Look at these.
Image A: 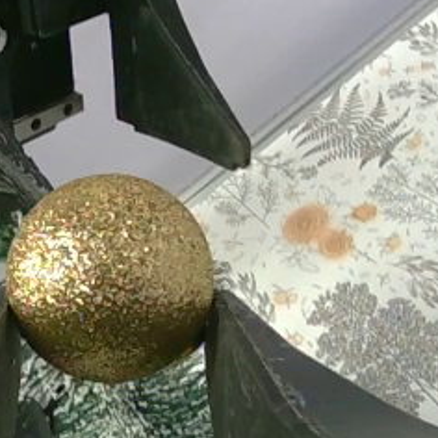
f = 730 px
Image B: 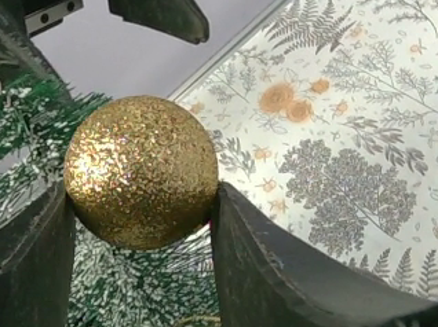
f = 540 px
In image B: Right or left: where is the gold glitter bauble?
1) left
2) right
1) left
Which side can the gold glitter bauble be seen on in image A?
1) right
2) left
2) left
